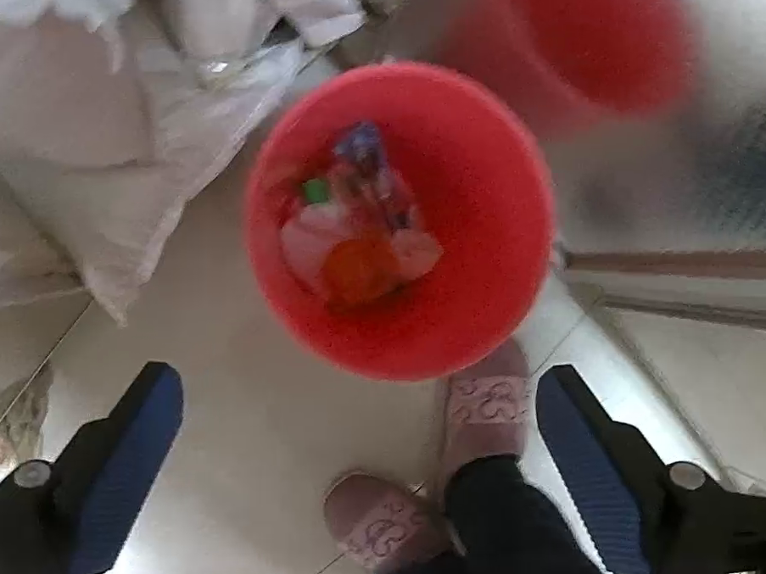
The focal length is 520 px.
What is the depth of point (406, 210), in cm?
54.3
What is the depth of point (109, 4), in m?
0.183
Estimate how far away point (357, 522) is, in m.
0.505
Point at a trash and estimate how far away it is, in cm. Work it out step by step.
Position in the image: (355, 241)
Endpoints: (322, 177), (385, 296)
Apparent size = sqrt((385 - 322)**2 + (296 - 177)**2) = 135 px
True size ~ 13.7 cm
Depth = focal length * true size / apparent size = 520 * 13.7 / 135 = 52.8 cm
